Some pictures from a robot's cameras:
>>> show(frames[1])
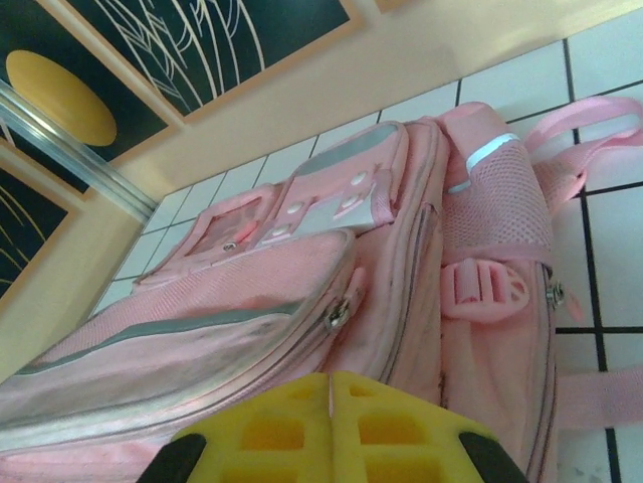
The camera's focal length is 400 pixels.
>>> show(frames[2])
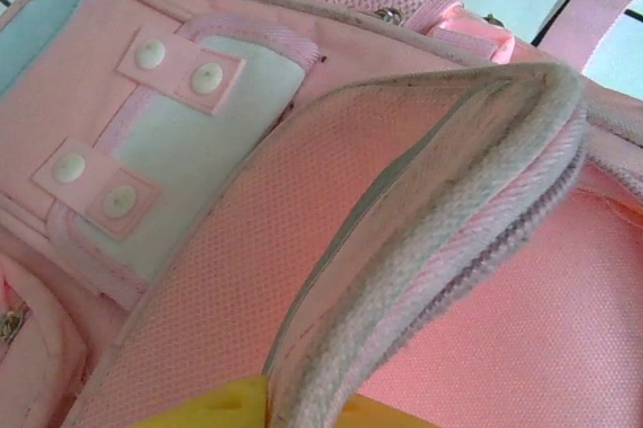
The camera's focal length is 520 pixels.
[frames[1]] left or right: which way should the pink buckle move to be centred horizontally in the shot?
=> left
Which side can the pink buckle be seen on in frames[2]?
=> left
